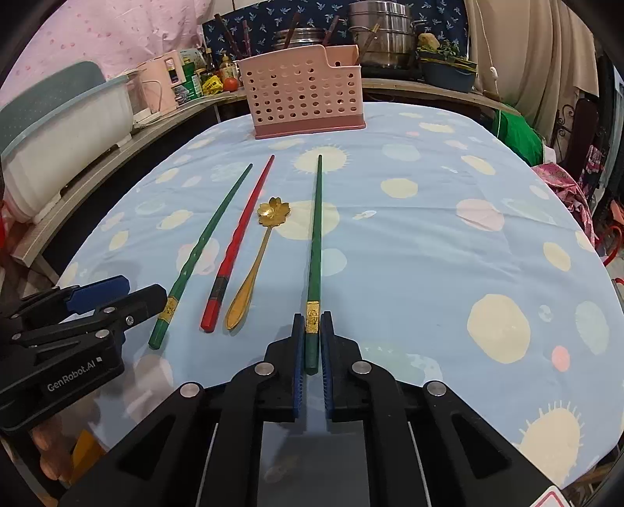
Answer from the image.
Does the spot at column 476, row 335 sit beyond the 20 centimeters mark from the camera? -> No
